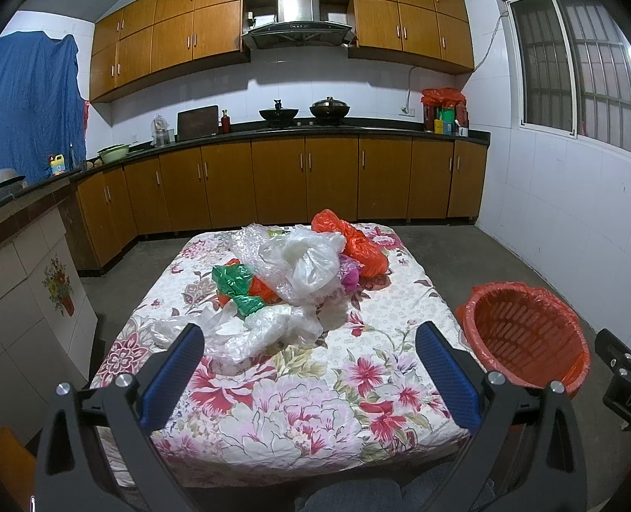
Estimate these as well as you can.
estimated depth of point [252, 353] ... 29.3 cm
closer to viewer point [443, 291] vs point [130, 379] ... Point [130, 379]
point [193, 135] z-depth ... 194.9 cm
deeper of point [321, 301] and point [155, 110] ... Point [155, 110]
